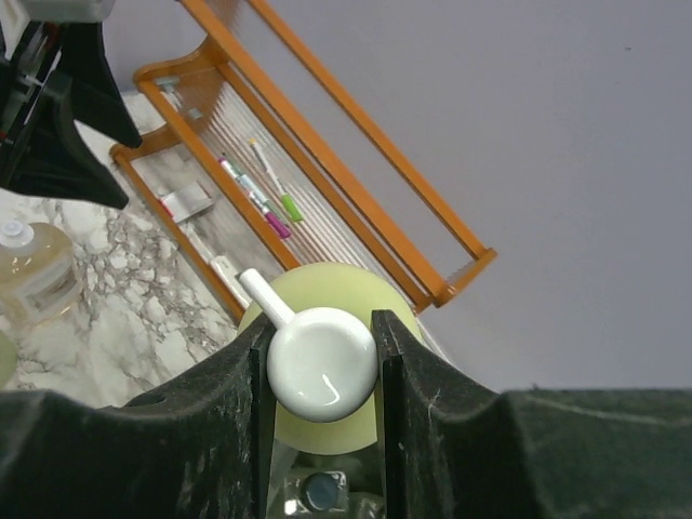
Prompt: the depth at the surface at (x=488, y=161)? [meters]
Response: 0.555 m.

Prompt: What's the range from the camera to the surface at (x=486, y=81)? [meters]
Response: 0.513 m.

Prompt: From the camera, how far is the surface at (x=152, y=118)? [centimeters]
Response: 74.8 cm.

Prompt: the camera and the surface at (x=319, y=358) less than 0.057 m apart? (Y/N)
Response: N.

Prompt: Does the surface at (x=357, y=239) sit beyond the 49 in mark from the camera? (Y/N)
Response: N.

